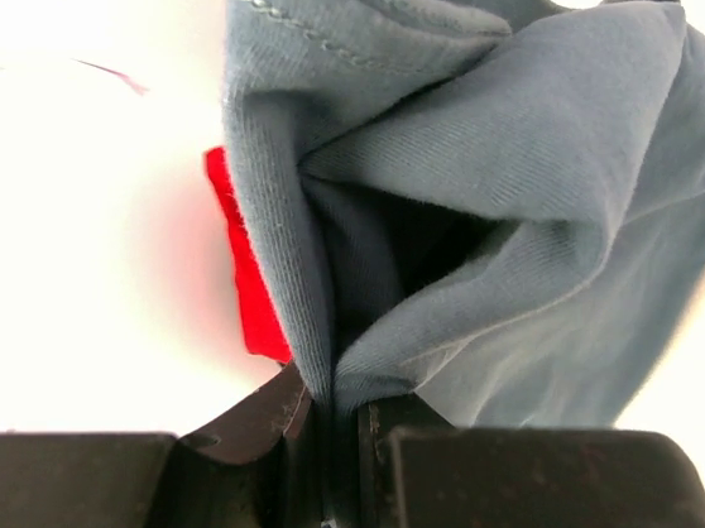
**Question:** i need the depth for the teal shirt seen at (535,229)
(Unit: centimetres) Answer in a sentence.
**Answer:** The estimated depth of the teal shirt seen at (535,229) from the camera is 9.2 centimetres.

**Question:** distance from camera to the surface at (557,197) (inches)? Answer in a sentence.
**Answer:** The surface at (557,197) has a depth from the camera of 3.4 inches.

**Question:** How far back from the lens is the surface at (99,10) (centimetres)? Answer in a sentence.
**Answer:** Looking through the camera, the surface at (99,10) is about 40.1 centimetres away.

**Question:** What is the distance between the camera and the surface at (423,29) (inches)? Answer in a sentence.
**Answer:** Measured from the camera, the surface at (423,29) is 3.5 inches away.

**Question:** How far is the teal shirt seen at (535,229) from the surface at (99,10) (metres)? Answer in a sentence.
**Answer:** Taking depth into account, the teal shirt seen at (535,229) and the surface at (99,10) are 0.433 metres apart.

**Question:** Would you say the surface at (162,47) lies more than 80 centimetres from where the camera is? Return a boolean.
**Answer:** False

